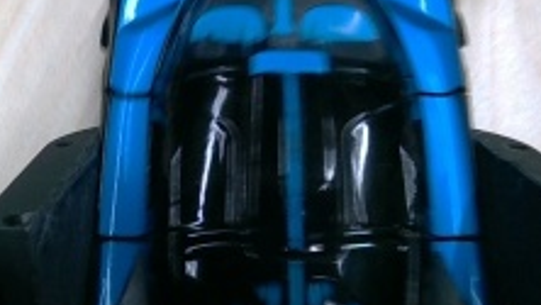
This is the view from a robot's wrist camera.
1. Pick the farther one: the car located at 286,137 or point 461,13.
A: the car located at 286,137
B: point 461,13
B
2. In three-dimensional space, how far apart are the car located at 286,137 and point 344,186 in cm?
1 centimeter.
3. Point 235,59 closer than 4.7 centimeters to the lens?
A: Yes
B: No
B
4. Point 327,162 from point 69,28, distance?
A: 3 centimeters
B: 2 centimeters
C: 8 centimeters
C
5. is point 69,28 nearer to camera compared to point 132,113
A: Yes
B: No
B
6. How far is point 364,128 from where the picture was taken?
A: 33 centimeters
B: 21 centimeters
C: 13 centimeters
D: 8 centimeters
D
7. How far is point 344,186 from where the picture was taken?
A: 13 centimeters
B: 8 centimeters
B
